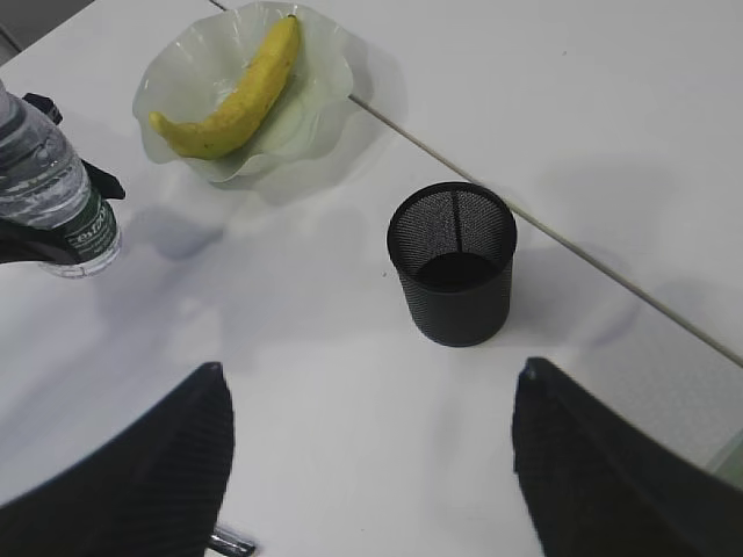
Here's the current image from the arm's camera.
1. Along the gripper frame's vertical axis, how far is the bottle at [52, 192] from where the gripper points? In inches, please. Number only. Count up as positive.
-1.4
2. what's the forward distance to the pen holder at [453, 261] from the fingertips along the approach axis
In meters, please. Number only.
0.317
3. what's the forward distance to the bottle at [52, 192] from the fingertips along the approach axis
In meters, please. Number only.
0.240
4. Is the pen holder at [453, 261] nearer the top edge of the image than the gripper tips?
yes
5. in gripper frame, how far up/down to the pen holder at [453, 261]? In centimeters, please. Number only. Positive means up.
-12.1
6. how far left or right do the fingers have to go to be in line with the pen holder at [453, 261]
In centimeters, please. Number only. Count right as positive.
7.4
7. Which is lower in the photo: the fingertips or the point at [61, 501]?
the point at [61, 501]
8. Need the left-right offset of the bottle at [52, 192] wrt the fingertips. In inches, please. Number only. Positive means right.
-7.4
